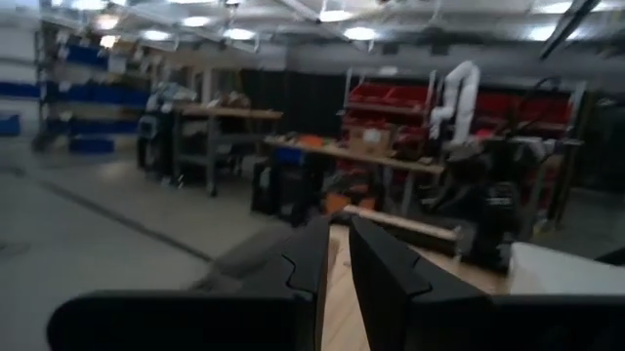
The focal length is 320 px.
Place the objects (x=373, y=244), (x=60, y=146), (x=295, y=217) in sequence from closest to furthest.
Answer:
1. (x=373, y=244)
2. (x=295, y=217)
3. (x=60, y=146)

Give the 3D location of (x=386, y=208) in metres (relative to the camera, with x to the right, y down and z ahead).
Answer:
(0.741, 0.308, 3.277)

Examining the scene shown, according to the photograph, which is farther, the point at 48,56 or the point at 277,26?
the point at 277,26

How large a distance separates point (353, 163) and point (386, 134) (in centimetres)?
79.6

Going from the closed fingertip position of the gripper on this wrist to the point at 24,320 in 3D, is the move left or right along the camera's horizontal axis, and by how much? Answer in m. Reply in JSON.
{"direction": "left", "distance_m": 1.442}

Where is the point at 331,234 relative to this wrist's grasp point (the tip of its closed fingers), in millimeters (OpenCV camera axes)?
(31, 118, 665)

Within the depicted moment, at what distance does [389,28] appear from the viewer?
471.9 cm

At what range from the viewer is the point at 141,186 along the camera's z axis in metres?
3.787

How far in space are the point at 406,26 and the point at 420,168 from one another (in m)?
2.905

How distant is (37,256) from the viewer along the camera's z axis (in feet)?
6.847

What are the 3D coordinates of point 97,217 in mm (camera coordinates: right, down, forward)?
(-1932, 351, 2783)

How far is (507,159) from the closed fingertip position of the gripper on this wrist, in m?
0.575

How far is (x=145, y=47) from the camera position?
486.3 cm

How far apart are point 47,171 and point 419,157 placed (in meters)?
4.471

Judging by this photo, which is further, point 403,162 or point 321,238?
point 403,162

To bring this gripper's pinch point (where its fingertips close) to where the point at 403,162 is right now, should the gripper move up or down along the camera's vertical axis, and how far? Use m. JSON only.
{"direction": "up", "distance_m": 0.164}

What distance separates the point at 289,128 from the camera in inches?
198.88

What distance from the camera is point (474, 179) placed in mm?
555

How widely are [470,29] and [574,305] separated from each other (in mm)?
5028

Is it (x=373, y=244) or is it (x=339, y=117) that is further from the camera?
(x=339, y=117)

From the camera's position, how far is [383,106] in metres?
4.259

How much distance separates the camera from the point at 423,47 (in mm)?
4521

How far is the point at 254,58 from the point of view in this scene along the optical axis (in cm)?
546.8

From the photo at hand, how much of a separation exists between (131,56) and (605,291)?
5.750m

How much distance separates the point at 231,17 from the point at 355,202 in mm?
4136

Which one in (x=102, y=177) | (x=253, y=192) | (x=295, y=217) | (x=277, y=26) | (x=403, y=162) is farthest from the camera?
(x=277, y=26)

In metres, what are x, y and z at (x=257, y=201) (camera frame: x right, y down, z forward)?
(-0.622, 0.249, 3.440)
